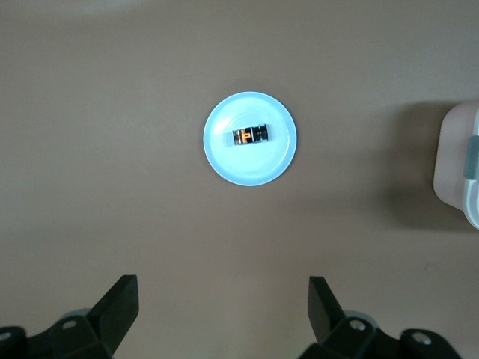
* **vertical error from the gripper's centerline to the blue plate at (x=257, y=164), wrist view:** 6.2 cm up
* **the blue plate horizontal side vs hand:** right
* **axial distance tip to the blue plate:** 43.6 cm
